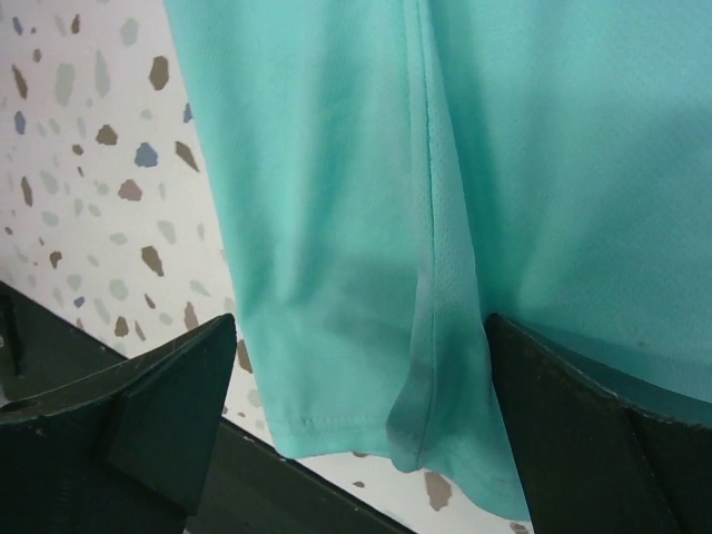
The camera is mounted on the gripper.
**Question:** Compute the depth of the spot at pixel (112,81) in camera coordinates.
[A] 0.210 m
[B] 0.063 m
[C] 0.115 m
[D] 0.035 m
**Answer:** A

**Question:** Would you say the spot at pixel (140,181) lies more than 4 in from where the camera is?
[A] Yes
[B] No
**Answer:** A

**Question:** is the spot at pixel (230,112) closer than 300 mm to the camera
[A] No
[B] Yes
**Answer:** B

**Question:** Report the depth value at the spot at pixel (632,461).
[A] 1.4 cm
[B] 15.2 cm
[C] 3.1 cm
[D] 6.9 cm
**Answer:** D

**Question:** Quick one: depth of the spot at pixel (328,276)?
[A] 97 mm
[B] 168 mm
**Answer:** B

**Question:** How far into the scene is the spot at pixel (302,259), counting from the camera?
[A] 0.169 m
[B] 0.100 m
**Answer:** A

